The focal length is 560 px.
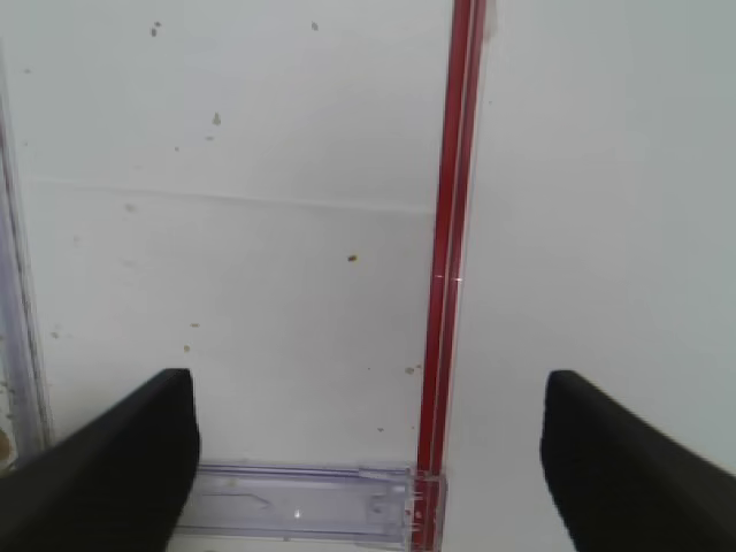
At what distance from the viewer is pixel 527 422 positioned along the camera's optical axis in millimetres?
230

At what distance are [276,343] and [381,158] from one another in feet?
0.27

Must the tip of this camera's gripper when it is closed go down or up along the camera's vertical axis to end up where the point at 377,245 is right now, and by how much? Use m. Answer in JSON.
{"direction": "up", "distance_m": 0.038}

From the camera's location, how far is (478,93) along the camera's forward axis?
0.19 meters

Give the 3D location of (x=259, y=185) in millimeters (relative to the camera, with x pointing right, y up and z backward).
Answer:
(-41, 26, -203)

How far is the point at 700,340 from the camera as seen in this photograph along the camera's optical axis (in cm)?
21.8

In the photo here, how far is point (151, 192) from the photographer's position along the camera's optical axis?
0.20 m

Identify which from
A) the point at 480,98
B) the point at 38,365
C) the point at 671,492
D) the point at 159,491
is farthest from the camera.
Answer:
the point at 38,365

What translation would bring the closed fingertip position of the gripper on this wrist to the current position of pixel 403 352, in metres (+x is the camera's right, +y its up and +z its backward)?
(0.013, -0.004, -0.102)

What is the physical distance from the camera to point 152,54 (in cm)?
19.1

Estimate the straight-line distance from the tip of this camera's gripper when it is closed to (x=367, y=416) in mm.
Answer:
116

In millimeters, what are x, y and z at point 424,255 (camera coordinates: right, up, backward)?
(20, 1, -210)

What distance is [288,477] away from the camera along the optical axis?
23.9 centimetres

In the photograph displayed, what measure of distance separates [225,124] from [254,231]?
0.129 feet

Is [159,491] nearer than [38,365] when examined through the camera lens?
Yes

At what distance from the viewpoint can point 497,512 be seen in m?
0.24

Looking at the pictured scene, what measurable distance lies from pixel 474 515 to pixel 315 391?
8.9 centimetres

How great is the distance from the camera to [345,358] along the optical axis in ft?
0.73

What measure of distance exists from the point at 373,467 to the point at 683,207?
0.16 m

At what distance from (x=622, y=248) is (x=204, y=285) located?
0.16 m

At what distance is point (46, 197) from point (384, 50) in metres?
0.13

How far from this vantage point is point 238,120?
7.74 inches

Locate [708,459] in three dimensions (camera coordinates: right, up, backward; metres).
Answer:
(0.140, -0.083, -0.234)

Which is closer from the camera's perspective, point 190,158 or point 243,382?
point 190,158

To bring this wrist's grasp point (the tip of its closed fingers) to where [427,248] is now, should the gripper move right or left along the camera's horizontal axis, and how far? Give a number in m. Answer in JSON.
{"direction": "right", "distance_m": 0.021}

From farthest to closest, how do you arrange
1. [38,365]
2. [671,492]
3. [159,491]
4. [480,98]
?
[38,365] → [480,98] → [159,491] → [671,492]
